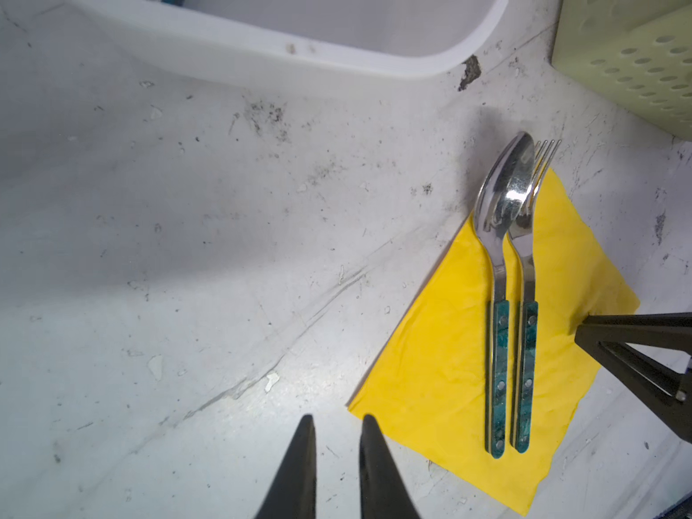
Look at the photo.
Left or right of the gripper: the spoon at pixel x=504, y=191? right
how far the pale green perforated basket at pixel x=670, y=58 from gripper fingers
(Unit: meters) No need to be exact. 0.25
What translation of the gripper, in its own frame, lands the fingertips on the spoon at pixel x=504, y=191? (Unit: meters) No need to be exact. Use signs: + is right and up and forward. [0.10, 0.04, 0.11]
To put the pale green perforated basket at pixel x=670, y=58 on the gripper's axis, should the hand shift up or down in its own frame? up
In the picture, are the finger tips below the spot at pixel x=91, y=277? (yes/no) Yes.
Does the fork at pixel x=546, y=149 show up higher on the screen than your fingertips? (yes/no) Yes.
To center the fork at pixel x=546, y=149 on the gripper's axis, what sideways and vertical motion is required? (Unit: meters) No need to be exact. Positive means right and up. [0.15, 0.06]
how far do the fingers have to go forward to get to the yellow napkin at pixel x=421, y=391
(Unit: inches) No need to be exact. 3
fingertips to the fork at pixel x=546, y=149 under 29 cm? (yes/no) Yes.
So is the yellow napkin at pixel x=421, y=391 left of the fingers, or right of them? right
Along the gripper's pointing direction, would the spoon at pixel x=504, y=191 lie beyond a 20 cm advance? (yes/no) No.
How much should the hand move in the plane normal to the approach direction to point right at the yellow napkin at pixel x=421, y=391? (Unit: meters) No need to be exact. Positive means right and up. [0.05, -0.07]
